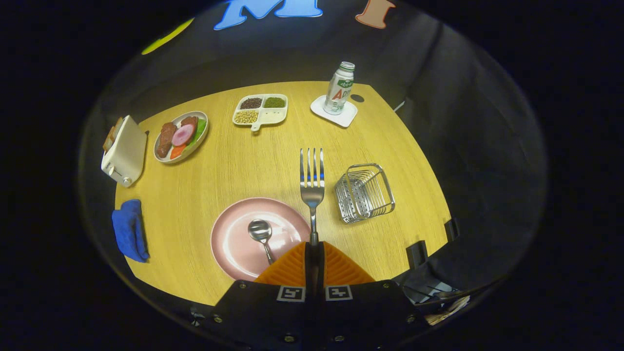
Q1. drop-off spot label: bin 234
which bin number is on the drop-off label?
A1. bin 234

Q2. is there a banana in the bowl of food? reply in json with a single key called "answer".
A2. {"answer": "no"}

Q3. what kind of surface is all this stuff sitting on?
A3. it's all on a light wooden table.

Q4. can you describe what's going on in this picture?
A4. a gripper with orange fingers is holding a fork over a table, seen through a round fisheye view. around it are a pink plate with a spoon, a wire rack, a bowl of food, a divided dish, a bottle-shaped can, a toaster and a blue cloth. the area around the table is dark, with some big colorful letters at the top.

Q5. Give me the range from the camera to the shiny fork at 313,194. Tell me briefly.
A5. Estimated at 0.147 m.

